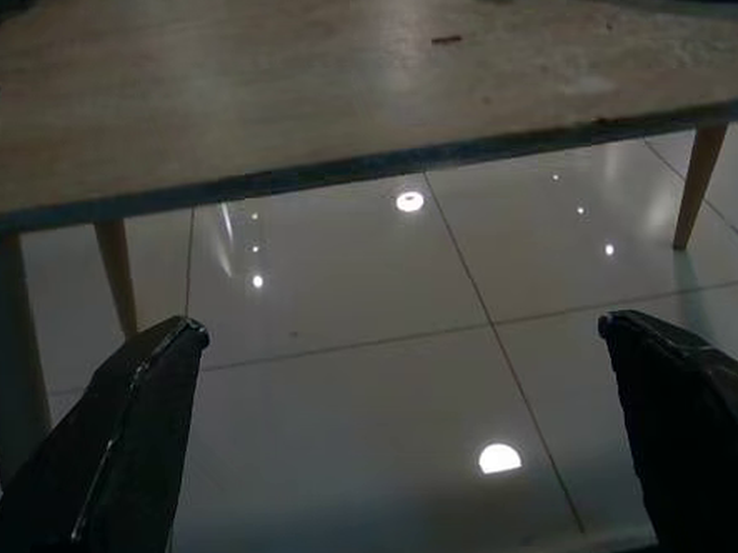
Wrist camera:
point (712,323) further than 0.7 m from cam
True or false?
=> True
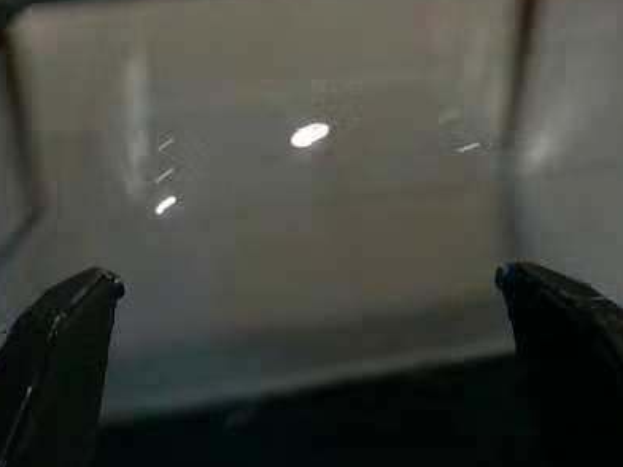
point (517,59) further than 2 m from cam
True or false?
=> False
